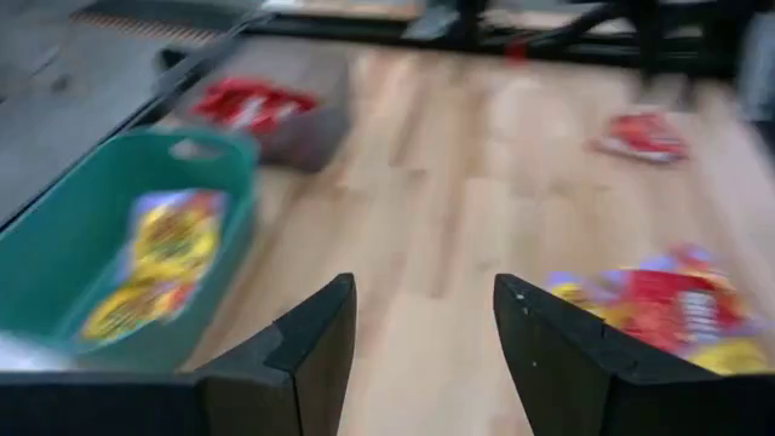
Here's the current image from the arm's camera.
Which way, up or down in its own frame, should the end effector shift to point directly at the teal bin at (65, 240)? down
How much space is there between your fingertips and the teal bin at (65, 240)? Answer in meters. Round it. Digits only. 0.35
